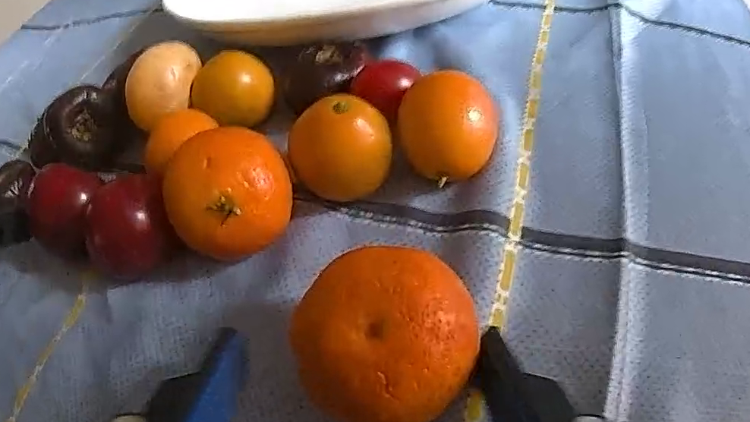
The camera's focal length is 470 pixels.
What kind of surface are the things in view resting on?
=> They are on a blue-grey cloth with dark, yellow and pale stripes.
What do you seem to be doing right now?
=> I seem to be reaching to grasp the orange fruit nearest my gripper.
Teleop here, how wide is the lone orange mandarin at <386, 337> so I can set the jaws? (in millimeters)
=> 43
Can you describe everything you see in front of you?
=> Several round orange fruits, some dark red ones and a few very dark ones are clustered together, along with a pale peach-coloured one. Another orange fruit sits apart from the group, close to my gripper's fingers. Part of a white dish shows at the top, and everything rests on a blue-grey cloth with dark, yellow and white stripes.
